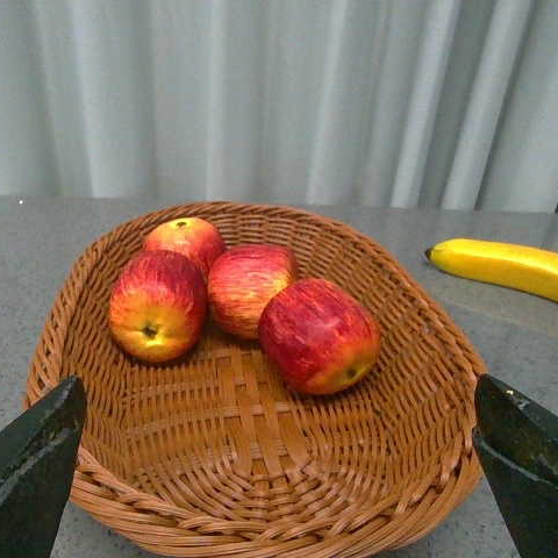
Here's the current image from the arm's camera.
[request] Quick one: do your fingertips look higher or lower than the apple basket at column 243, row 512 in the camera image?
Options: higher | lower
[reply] higher
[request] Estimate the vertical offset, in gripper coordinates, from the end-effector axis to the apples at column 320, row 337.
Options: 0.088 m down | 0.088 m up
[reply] 0.088 m down
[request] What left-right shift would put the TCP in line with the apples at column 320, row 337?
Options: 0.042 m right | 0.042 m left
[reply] 0.042 m right
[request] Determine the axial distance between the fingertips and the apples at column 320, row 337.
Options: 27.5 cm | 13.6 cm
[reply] 13.6 cm
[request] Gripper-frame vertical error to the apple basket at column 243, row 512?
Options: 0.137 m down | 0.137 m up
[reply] 0.137 m down
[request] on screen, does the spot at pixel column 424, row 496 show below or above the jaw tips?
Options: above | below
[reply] below
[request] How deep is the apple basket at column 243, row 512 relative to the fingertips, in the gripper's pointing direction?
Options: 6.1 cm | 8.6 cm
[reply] 6.1 cm
